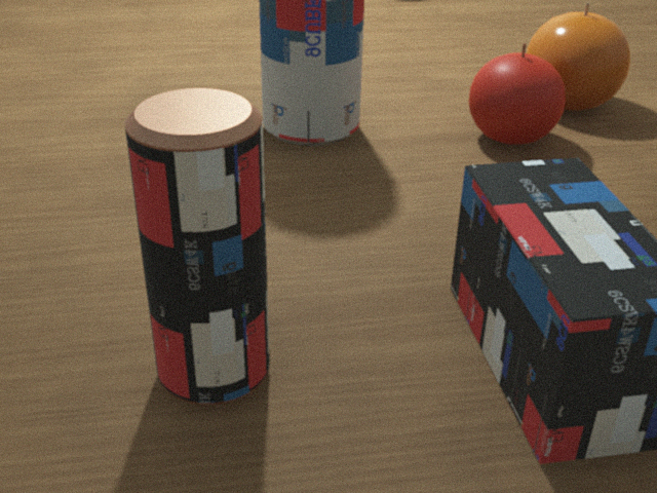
Estimate the distance from the camera to the box located at (x=578, y=310). [centimetres] No need to be exact. Digits only.
30
Which object, pixel (x=593, y=307) or pixel (x=42, y=79), has more distance to the camera?
pixel (x=42, y=79)
Tell me the distance between the camera and pixel (x=542, y=288). [centimetres] No need to be exact. Digits only.
32
Compute the norm of the vector from the box located at (x=578, y=310) to the can located at (x=202, y=240). [centimetres] No need to be exact. Digits only.
15
What distance separates the can located at (x=202, y=240) from the camera, in centimetres? No need to be exact. Digits only.
31
Let me know the depth of pixel (x=297, y=179). [centimetres] No need to be exact. Digits only.
55
Is pixel (x=628, y=311) further back in the scene than pixel (x=159, y=359)? Return a boolean.
False
distance from pixel (x=297, y=179) to pixel (x=42, y=79), in centimetres? No need to be exact. Digits only.
29
